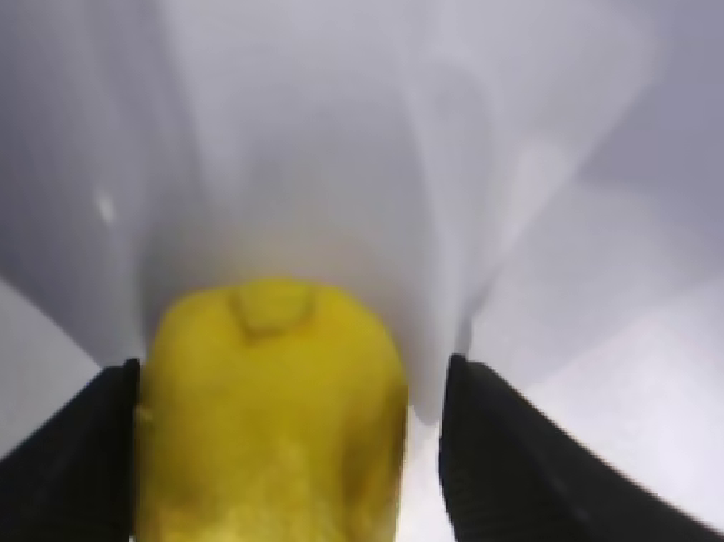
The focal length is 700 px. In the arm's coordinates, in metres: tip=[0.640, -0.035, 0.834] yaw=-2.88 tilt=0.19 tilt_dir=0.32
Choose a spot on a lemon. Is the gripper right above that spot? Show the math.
Lemon: pixel (271, 415)
Going straight down, the gripper lands at: (288, 411)
Offset right in the picture ≈ 0.000 m
Offset up in the picture ≈ 0.011 m
Picture right, in the arm's axes = (cos(yaw), sin(yaw)) = (cos(-2.88), sin(-2.88)) = (-0.966, -0.259)
Picture up, in the arm's axes = (-sin(yaw), cos(yaw)) = (0.259, -0.966)
Move = offset right · picture right + offset up · picture up = 0.000 · (-0.966, -0.259) + 0.011 · (0.259, -0.966) = (0.003, -0.011) m
Goal = tip + move = (0.640, -0.035) + (0.003, -0.011) = (0.643, -0.046) m
Distance to move = √(0.003² + (-0.011)²) = 0.011 m
Lined up (within 0.02 m)? 0.011 < 0.02, so yes
